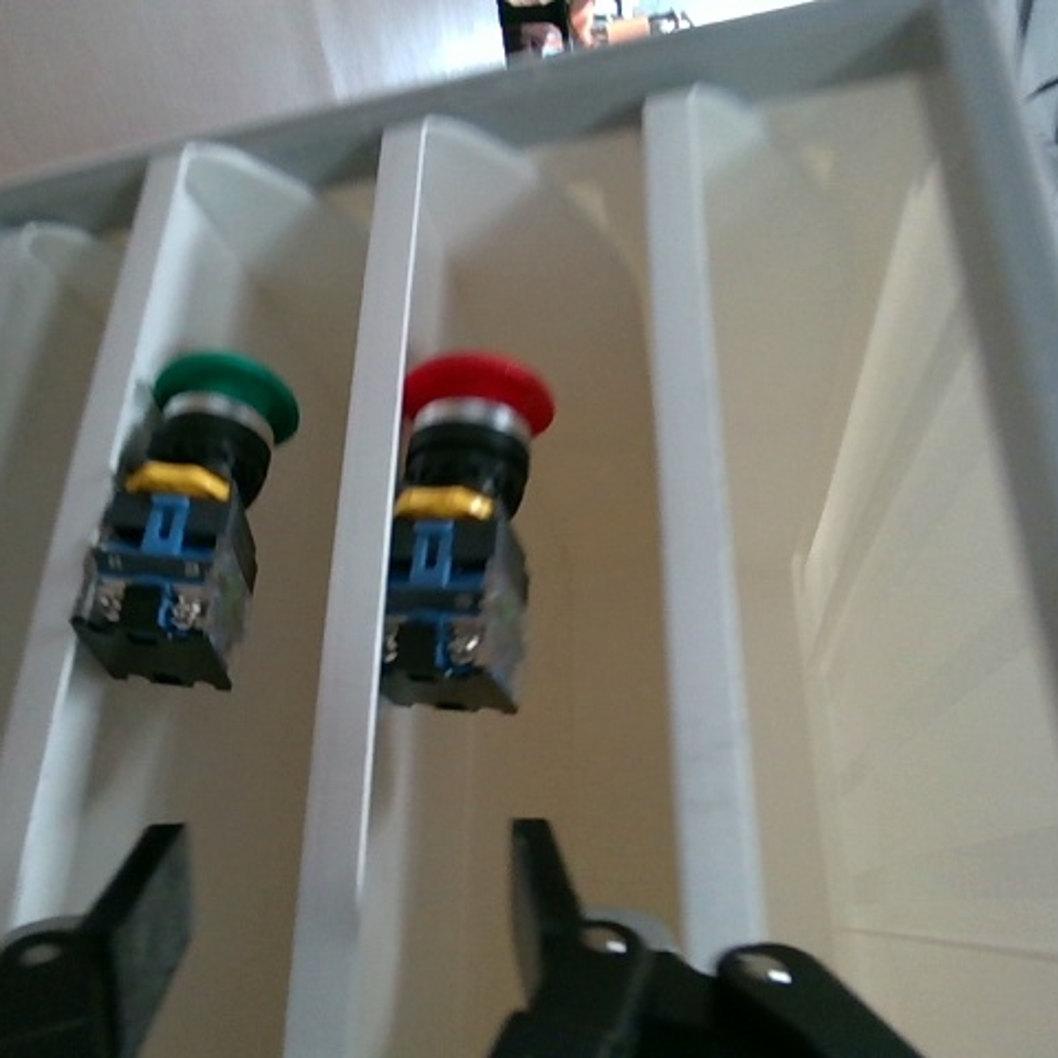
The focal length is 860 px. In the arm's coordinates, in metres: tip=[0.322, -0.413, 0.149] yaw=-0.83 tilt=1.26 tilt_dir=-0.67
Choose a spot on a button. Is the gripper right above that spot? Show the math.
Button: at (459, 541)
Spot straight below the gripper: (352, 861)
Error right in the picture: about 0.023 m
Error up in the picture: about 0.063 m
Picture right, in the arm's axes = (cos(yaw), sin(yaw)) = (cos(-0.83), sin(-0.83)) = (0.675, -0.738)
Picture up, in the arm's axes = (-sin(yaw), cos(yaw)) = (0.738, 0.675)
Move = error right * picture right + error up * picture up = 0.023 * (0.675, -0.738) + 0.063 * (0.738, 0.675) = (0.062, 0.026) m
Goal = tip + move = (0.322, -0.413) + (0.062, 0.026) = (0.384, -0.387) m
Distance to move = sqrt(0.062^2 + 0.026^2) = 0.067 m
Lined up (within 0.02 m)? 0.067 >= 0.02, so no
